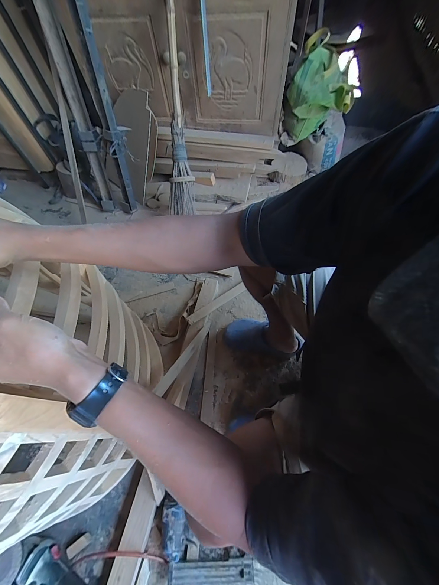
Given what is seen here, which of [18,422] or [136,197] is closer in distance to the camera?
[18,422]

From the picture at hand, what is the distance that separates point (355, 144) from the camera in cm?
130.6

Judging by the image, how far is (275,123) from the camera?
1.051 m

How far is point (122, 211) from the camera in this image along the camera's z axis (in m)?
1.167

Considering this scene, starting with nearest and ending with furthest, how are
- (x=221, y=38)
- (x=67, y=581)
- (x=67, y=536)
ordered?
(x=67, y=581)
(x=67, y=536)
(x=221, y=38)

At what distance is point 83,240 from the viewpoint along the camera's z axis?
0.288m

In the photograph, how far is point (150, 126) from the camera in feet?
3.308

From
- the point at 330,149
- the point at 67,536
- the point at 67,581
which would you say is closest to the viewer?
the point at 67,581

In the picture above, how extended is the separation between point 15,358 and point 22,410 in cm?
8.1

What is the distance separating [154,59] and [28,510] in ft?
4.428

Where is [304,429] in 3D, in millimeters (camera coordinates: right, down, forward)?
(133, 215, 377)

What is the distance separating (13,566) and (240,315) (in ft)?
2.733

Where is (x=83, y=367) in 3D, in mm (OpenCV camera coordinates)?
(-134, 74, 236)

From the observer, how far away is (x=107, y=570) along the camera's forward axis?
0.603m

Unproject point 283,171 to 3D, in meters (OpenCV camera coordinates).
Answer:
(0.296, -0.563, 1.116)

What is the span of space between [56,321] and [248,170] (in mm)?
1000

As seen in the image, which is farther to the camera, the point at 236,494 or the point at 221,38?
the point at 221,38

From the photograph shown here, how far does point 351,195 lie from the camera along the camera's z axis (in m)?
0.232

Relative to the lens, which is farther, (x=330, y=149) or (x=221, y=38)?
(x=330, y=149)

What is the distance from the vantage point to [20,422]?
253mm

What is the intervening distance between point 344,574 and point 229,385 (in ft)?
2.022

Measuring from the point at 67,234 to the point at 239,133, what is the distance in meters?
1.065

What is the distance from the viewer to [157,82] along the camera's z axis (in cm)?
98.2
